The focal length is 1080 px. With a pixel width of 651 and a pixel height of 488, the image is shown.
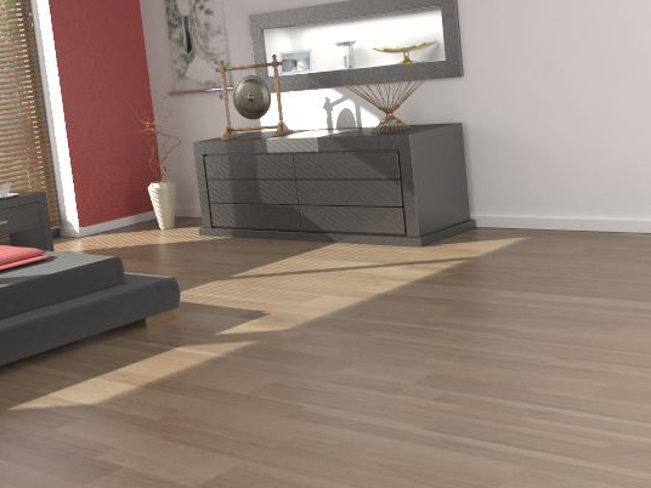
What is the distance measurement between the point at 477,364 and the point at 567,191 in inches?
94.1

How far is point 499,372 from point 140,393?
1216 mm

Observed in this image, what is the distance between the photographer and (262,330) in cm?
438

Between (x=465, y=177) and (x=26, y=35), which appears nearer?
(x=465, y=177)

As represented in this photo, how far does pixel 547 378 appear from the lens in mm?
3467

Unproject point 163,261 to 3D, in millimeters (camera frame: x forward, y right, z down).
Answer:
(6144, -931, 101)

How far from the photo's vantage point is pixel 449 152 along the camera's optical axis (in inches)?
236

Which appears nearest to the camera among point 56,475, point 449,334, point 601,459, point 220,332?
point 601,459

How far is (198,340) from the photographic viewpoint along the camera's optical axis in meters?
4.33

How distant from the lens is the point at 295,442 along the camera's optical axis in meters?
3.11

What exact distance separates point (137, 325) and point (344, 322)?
0.93 metres

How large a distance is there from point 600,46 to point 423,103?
3.75 feet

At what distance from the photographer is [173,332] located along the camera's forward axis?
4.51m

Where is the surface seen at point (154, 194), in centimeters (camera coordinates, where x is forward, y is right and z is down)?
(726, -116, -33)

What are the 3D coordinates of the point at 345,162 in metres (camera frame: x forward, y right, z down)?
(6.04, 0.11, -0.46)

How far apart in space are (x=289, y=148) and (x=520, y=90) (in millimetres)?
1354

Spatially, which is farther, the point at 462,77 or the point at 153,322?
the point at 462,77

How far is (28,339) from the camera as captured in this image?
4.13 meters

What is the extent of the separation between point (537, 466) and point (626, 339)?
115 cm

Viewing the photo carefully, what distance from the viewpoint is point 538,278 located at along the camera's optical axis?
482 cm

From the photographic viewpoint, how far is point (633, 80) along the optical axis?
5460 millimetres

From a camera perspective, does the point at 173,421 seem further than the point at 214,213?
No

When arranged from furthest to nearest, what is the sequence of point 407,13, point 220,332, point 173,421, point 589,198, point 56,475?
1. point 407,13
2. point 589,198
3. point 220,332
4. point 173,421
5. point 56,475
